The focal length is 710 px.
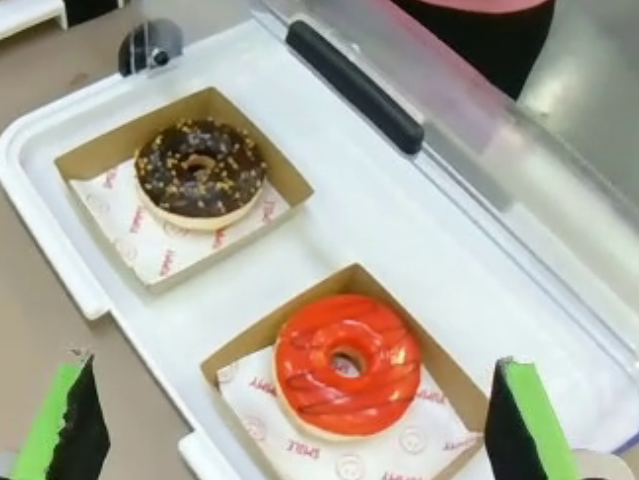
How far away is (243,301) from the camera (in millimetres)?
481

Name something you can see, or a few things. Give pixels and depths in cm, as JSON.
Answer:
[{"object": "red donut", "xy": [346, 364], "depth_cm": 45.6}]

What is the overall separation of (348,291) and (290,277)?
4.4 cm

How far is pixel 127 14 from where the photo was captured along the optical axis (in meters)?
0.63

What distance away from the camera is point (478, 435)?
0.44 m

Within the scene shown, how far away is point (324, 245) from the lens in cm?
51.7

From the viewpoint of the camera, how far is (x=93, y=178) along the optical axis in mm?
515

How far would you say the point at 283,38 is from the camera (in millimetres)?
363

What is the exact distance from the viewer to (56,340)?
0.45 m

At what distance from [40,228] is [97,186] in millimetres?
65

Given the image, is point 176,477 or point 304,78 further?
point 304,78

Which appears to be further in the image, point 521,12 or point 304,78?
point 521,12

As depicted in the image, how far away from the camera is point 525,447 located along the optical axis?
11.6 centimetres

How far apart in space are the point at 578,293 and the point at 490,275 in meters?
0.21

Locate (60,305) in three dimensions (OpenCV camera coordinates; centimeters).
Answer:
(-17.5, 4.6, 46.2)

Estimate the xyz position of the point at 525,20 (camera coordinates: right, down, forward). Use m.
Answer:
(0.213, -0.220, 0.685)

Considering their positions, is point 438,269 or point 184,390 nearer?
point 184,390

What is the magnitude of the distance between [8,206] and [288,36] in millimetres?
274
